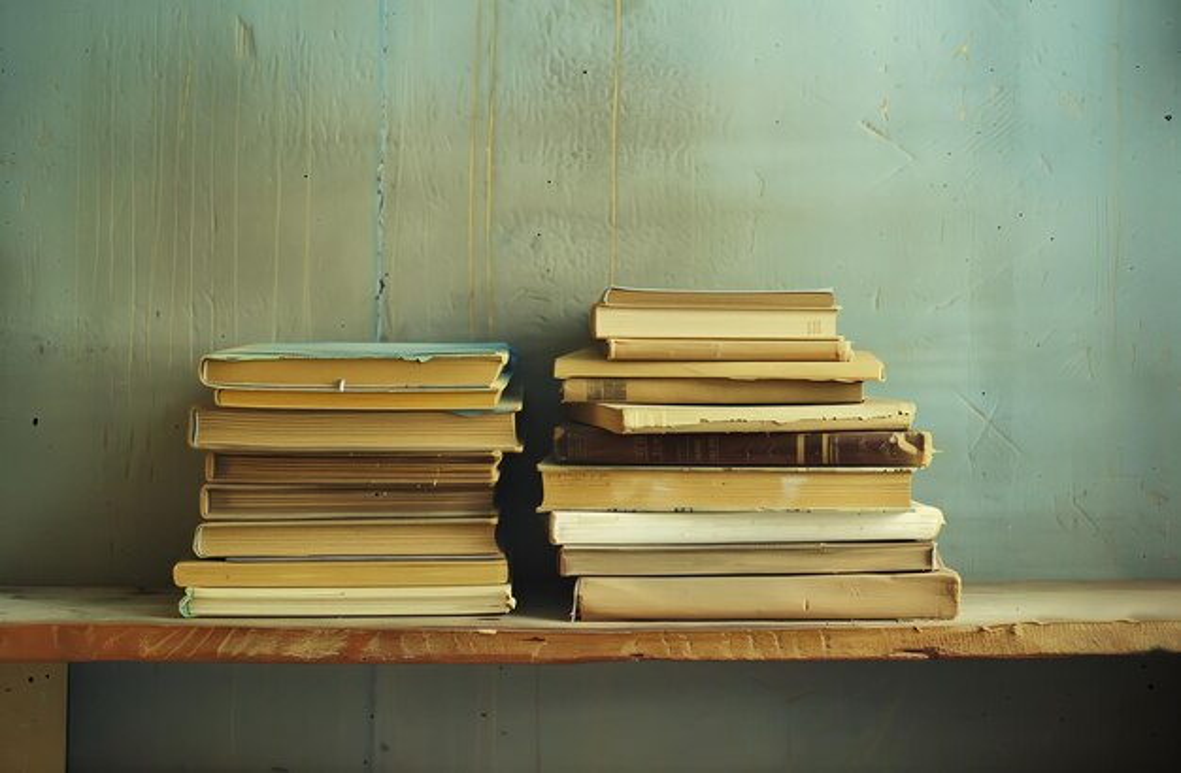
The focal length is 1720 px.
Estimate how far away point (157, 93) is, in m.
1.161
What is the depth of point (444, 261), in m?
1.167
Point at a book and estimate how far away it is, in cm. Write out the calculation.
Pixel: (742, 528)
Edge pixels: (549, 528), (942, 525)
Apparent size = sqrt((942 - 549)**2 + (528 - 525)**2) = 393 px
True size ~ 23.1 cm
Depth = focal length * true size / apparent size = 1720 * 23.1 / 393 = 101.1 cm
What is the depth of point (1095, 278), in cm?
118.6
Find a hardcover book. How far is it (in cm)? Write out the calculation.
Pixel: (742, 449)
Edge pixels: (553, 445), (931, 449)
Apparent size = sqrt((931 - 553)**2 + (449 - 445)**2) = 378 px
True size ~ 22.1 cm
Depth = focal length * true size / apparent size = 1720 * 22.1 / 378 = 100.6 cm
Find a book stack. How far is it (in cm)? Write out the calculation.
Pixel: (736, 468)
Edge pixels: (563, 393), (959, 581)
Apparent size = sqrt((959 - 563)**2 + (581 - 393)**2) = 438 px
True size ~ 25.8 cm
Depth = focal length * true size / apparent size = 1720 * 25.8 / 438 = 101.3 cm
